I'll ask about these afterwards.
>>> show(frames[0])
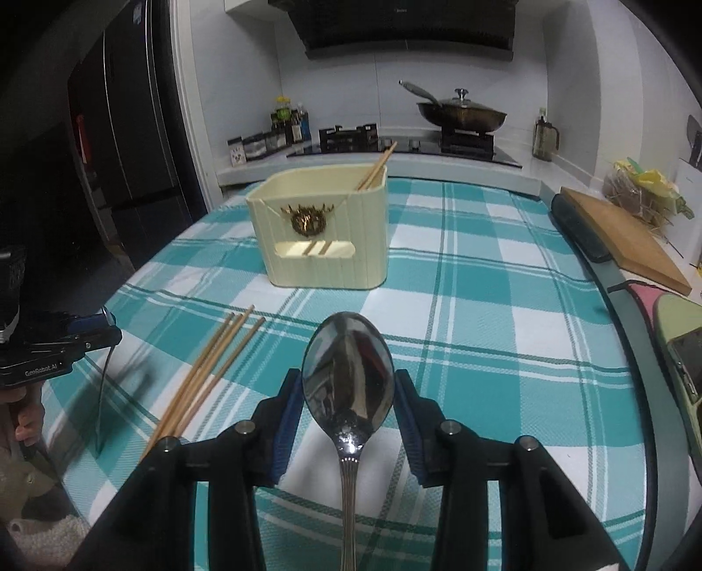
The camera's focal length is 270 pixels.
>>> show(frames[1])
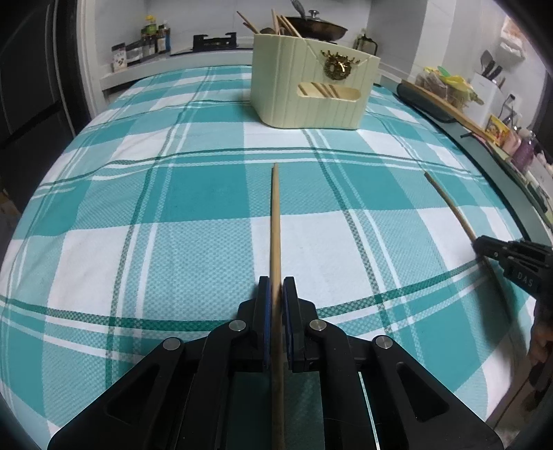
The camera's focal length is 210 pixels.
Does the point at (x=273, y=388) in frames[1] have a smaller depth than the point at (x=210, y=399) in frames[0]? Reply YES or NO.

YES

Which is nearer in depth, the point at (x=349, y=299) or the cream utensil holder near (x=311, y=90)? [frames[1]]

the point at (x=349, y=299)

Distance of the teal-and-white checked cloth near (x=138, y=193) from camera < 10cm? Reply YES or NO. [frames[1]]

NO

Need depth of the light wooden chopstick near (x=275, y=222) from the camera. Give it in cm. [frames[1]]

15.9cm

